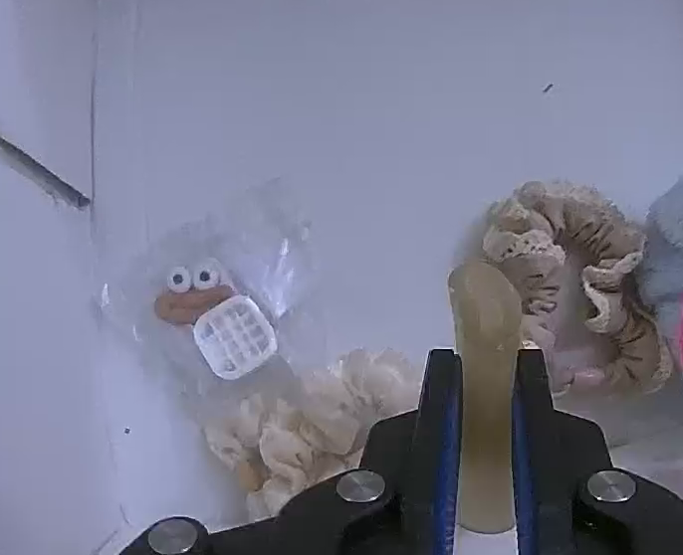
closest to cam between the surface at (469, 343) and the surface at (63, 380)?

the surface at (469, 343)

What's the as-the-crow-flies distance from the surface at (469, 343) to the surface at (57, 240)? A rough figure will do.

12 centimeters

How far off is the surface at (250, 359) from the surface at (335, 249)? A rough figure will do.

5 centimeters

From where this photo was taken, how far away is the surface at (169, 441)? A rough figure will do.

19 centimeters

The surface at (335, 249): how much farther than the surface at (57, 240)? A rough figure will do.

3 centimeters

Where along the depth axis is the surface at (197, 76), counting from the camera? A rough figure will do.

21 centimeters

